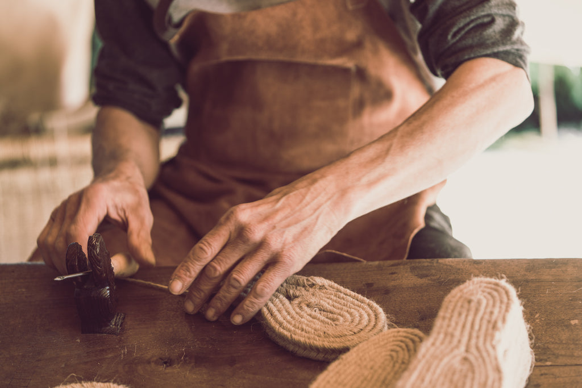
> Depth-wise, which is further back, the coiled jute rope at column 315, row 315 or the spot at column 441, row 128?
It would be the spot at column 441, row 128.
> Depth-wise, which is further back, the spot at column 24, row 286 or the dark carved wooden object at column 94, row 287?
It would be the spot at column 24, row 286.
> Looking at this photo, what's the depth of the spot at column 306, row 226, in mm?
Maybe 757 millimetres.
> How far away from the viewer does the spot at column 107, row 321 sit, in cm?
Depth: 70.9 centimetres.
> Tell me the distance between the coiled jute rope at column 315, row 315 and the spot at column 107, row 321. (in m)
It's about 0.211 metres.
